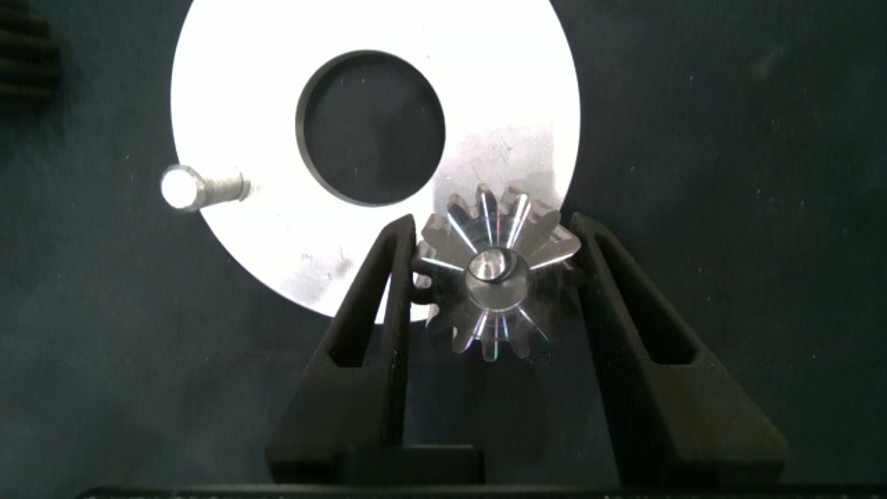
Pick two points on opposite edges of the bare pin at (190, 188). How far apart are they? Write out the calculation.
Real size ≈ 2.9 cm
Edges: (159, 185), (246, 196)
Apparent size = √((246 − 159)² + (196 − 185)²) = 88 px
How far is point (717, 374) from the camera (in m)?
0.073
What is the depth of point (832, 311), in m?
0.157
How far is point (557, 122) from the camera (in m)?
0.142
